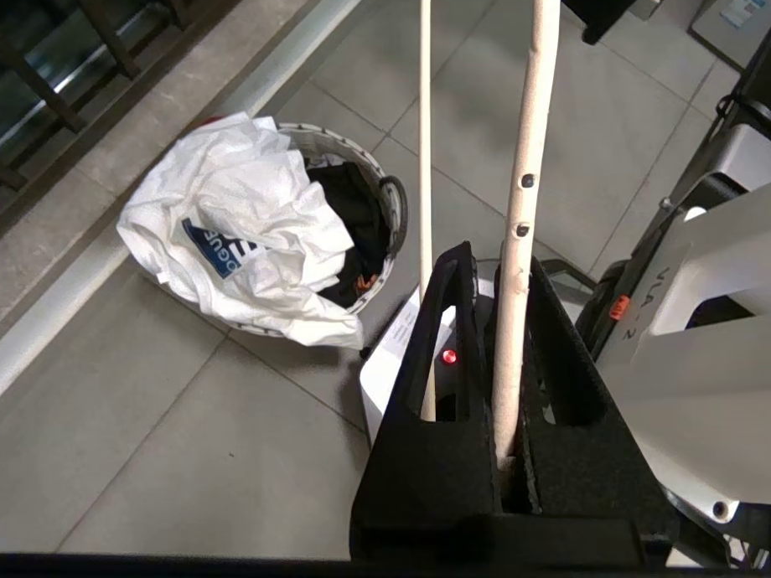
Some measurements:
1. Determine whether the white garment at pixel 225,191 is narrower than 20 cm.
no
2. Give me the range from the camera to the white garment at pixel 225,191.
33.0 in
